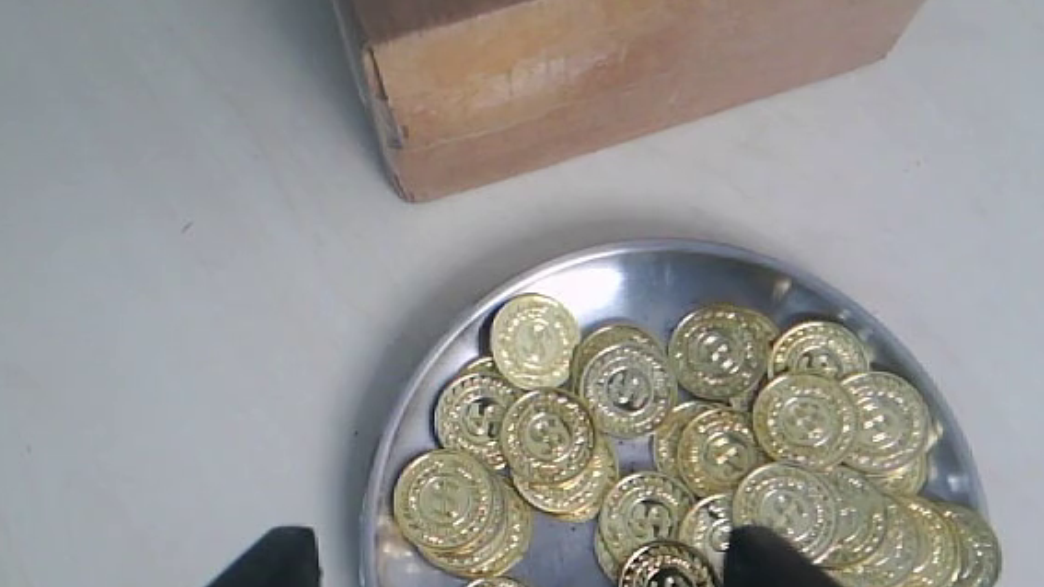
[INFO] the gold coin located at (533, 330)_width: 3.2 centimeters
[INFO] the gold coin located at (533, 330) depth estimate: 32.3 centimeters
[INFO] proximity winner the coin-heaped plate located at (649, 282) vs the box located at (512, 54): the box
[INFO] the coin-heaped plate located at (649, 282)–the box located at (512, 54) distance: 10.1 centimeters
